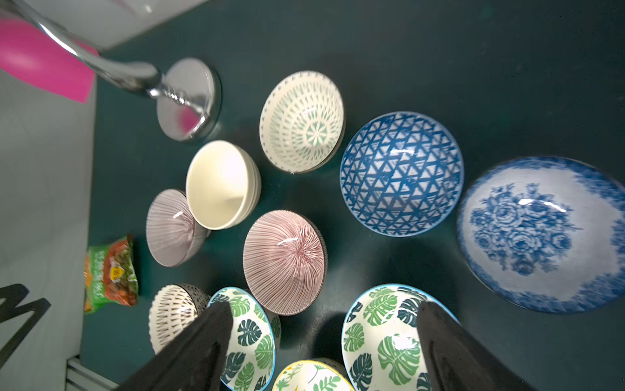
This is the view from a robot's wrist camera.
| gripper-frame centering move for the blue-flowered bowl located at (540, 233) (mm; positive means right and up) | (213, -40) |
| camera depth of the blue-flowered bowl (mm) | 212 |
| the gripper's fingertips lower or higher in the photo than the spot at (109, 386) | higher |
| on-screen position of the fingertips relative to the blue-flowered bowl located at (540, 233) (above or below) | below |
